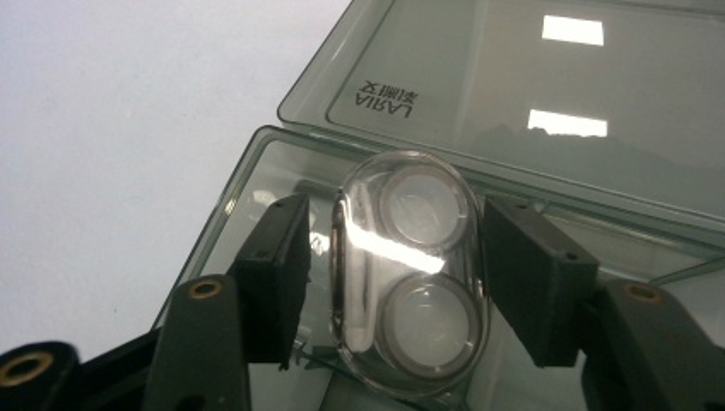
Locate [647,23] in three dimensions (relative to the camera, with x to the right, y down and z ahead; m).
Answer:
(0.132, -0.084, 0.171)

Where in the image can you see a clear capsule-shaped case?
(411,274)

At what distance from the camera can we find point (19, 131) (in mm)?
214

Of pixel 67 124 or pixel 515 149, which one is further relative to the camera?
pixel 67 124

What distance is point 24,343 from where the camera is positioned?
16.8 centimetres

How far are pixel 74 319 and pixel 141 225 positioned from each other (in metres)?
0.049

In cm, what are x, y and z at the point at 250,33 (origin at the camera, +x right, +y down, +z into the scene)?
(-6.3, -9.8, 21.1)

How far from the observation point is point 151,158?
190 mm

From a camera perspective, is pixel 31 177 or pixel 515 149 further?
pixel 31 177

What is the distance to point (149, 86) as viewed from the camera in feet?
0.687

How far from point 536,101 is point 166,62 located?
20.0 centimetres

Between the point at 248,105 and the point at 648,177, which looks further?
the point at 248,105

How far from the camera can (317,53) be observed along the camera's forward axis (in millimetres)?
180

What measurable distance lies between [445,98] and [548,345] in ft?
0.397

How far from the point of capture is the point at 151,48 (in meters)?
0.220

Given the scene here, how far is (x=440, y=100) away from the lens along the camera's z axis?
0.166m

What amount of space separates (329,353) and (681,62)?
191 millimetres

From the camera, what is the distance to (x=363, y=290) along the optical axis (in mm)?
85
